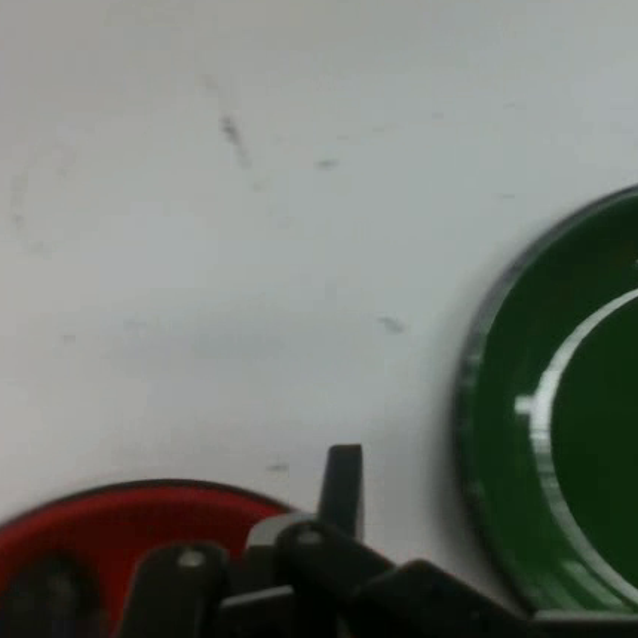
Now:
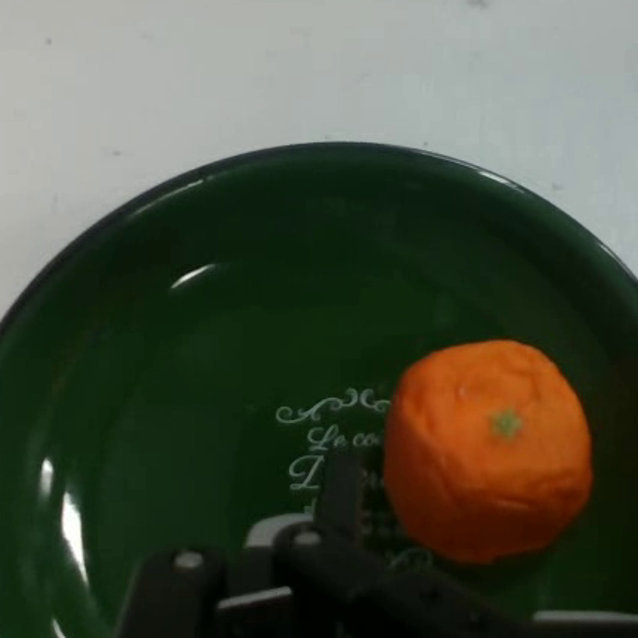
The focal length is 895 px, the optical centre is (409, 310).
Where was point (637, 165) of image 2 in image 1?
out of view
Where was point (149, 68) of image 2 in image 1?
[520, 128]
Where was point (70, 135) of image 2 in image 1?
[469, 183]
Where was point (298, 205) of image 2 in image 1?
out of view
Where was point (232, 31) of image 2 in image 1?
[581, 93]
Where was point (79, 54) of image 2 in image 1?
[463, 121]
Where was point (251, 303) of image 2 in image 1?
out of view
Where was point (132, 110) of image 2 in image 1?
[514, 161]
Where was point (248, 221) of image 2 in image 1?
out of view
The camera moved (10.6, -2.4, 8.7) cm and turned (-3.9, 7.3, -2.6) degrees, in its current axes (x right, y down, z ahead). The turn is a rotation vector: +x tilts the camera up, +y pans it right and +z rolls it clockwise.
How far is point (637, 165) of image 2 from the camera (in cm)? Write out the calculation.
Same point in image 1: out of view, so can't triangulate
Depth ≈ 33.7 cm
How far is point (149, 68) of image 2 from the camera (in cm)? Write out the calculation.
Same point in image 1: (520, 128)
Lens distortion: small
With the camera's turn undone = (520, 128) rotated by (3.9, -7.3, 2.6) degrees = (416, 68)
Shift in x = 416 − 149 = 267 px
Pixels from centre = 416 − 409 = 7 px
Depth = (focal length × move right − pixels from centre × move ahead) ÷ shift = (895 × 10.6 − 7 × 8.7) ÷ 267 = (9487 − 60.9) ÷ 267 = 9426.1 ÷ 267 = 35.3 cm
